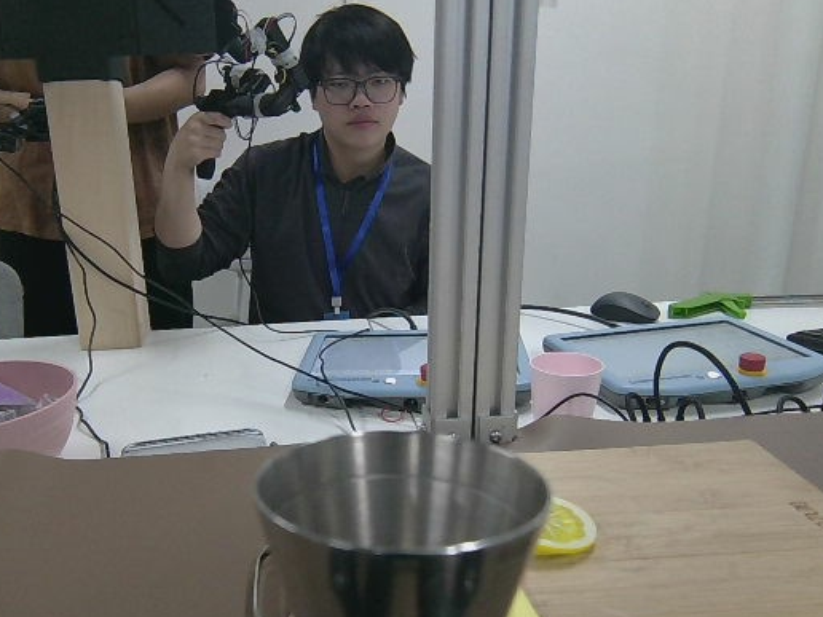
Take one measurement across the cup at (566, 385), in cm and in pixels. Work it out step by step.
Real size ≈ 6.7 cm
Edges: (531, 385), (598, 385)
Size in the image = 598 - 531 = 67 px
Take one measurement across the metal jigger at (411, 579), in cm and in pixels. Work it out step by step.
Real size ≈ 3.4 cm
Edges: (284, 579), (517, 579)
Size in the image = 517 - 284 = 233 px
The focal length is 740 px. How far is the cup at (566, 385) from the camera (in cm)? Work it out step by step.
Distance from the camera = focal length · real size / size in the image = 740 · 6.7 / 67 = 74.0 cm
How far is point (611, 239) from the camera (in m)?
2.547
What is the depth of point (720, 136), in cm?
244.4
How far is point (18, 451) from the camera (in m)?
0.560
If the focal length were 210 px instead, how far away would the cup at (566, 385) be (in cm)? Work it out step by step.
Distance from the camera = focal length · real size / size in the image = 210 · 6.7 / 67 = 21.0 cm
